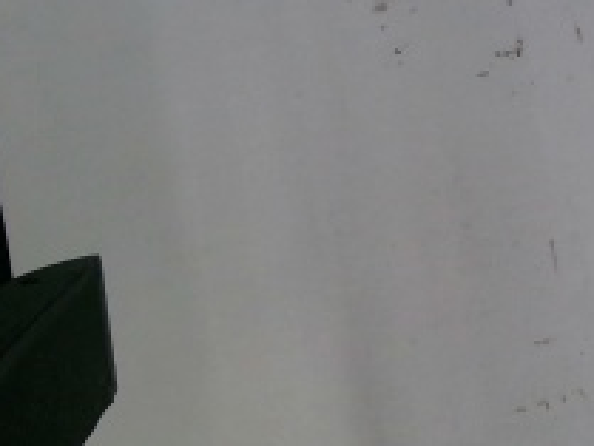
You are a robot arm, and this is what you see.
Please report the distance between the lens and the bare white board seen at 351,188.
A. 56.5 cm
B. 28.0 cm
B
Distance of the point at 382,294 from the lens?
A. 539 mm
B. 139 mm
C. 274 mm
C
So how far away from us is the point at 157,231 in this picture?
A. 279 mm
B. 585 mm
A
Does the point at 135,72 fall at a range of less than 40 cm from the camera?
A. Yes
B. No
A
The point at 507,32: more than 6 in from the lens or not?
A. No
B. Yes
B
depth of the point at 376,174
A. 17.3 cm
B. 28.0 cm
B
